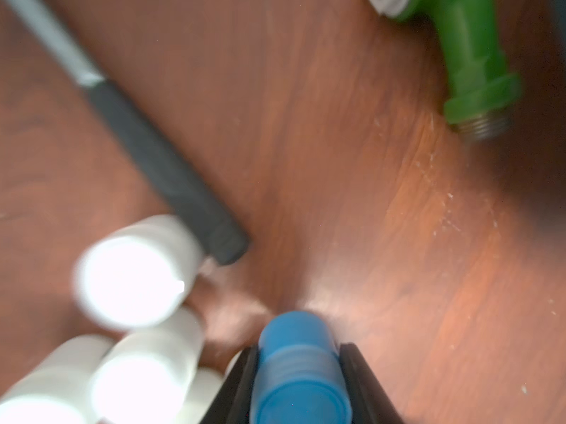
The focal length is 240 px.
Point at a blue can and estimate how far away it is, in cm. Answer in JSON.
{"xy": [300, 393], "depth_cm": 6.7}
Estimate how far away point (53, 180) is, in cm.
10.2
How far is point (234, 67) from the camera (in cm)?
10.2
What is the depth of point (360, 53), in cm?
10.8
